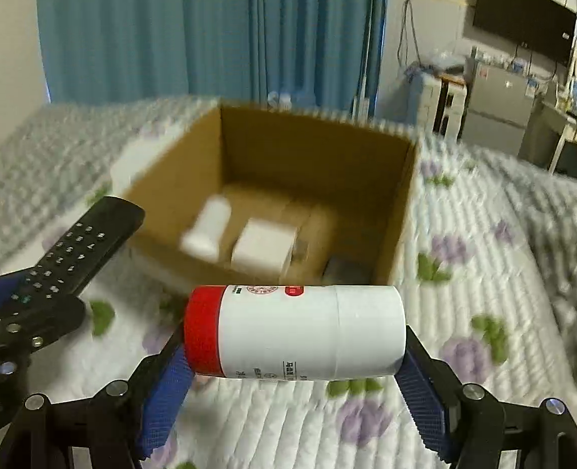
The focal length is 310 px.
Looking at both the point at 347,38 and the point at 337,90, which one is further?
the point at 337,90

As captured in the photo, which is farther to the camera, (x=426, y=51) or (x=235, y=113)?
(x=426, y=51)

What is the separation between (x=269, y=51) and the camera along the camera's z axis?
1939 mm

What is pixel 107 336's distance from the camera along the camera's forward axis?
246 mm

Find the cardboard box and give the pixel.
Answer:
[397,218]

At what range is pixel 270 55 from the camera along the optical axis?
77.11 inches

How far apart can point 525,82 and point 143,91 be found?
1.94 m

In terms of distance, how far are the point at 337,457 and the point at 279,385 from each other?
76 millimetres

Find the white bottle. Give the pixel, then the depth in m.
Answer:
[303, 333], 0.095 m

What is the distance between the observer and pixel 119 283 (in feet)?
0.95

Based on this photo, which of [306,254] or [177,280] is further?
[306,254]

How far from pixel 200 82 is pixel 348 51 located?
1025 mm

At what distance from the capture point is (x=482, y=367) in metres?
0.19

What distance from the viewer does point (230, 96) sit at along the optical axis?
6.134ft

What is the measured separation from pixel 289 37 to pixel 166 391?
2.28 m

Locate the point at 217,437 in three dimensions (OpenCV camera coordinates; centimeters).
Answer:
(-5.4, 15.2, 19.2)

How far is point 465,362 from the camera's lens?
0.20 metres

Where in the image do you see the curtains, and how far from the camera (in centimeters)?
(216,2), 138.8 centimeters

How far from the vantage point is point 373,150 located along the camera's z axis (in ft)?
0.98

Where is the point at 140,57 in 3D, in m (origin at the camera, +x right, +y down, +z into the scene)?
(-0.640, -0.765, 1.072)
